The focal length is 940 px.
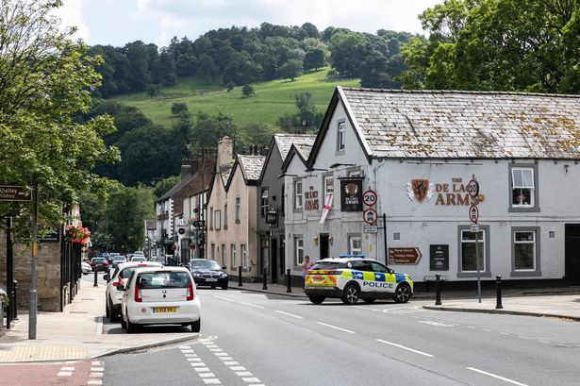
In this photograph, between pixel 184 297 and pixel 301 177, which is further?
pixel 301 177

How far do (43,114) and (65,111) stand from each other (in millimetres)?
578

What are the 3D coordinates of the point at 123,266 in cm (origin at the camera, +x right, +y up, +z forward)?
(-496, -219, 2783)

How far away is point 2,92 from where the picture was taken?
2069 centimetres

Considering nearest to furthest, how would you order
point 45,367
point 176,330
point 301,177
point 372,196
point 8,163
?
point 45,367 → point 8,163 → point 176,330 → point 372,196 → point 301,177

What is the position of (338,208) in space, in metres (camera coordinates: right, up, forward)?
(2.28, -0.72, 44.44)

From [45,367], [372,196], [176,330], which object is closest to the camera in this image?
[45,367]

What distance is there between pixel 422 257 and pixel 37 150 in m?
23.0

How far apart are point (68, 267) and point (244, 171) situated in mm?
25411

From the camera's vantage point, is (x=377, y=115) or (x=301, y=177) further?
(x=301, y=177)

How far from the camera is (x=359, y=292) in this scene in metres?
32.9

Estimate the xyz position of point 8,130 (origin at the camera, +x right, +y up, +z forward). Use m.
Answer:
(-5.57, 1.23, 18.56)

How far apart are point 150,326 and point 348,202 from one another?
17.5 meters

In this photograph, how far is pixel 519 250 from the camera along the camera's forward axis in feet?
134

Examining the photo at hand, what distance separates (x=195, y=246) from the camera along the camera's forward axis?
79750mm

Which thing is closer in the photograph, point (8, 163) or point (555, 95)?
point (8, 163)

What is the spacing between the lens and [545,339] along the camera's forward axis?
1959 cm

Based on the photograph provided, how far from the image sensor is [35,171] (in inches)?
743

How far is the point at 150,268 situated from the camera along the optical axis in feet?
73.8

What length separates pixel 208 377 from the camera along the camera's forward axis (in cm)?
1391

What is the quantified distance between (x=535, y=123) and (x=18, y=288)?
983 inches

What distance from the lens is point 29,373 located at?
1461 cm

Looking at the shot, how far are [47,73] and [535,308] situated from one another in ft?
53.3
